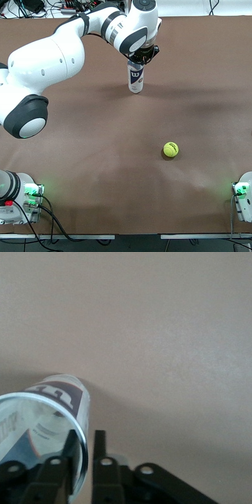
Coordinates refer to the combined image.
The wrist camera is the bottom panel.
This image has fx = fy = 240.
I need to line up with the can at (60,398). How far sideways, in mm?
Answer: left 20 millimeters
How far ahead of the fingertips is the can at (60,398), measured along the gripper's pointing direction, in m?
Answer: 0.015 meters
